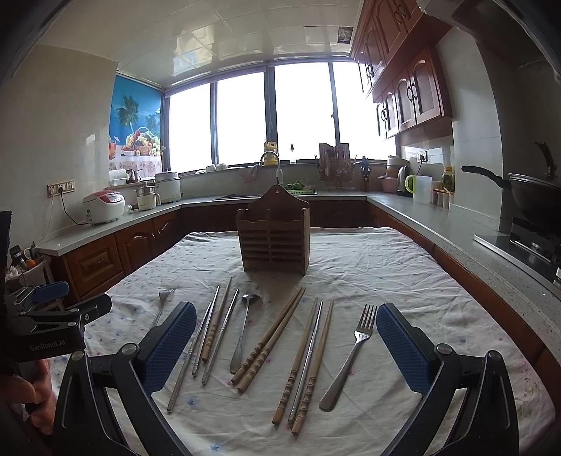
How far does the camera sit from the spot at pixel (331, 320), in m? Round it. Roughly 0.30 meters from the viewpoint.
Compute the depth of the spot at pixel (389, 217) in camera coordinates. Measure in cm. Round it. Depth: 93 centimeters.
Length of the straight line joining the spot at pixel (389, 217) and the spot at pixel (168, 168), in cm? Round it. I'd say 247 centimeters.
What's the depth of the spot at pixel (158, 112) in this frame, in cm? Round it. Close to 196 centimeters.
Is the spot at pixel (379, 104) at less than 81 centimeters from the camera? no
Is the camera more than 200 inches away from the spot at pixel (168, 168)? no
